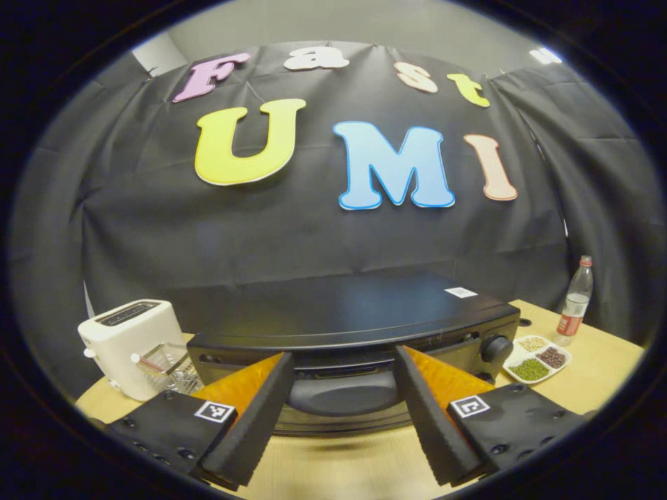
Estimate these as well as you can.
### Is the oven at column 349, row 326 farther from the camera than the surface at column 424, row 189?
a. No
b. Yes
a. No

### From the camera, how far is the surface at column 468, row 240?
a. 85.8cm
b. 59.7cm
b. 59.7cm

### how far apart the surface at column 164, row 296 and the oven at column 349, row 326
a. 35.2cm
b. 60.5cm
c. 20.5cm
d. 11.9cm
b. 60.5cm

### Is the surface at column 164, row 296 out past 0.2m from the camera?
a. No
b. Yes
b. Yes

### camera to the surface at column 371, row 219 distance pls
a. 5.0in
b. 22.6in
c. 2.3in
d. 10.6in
b. 22.6in

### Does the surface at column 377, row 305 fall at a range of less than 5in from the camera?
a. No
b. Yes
a. No

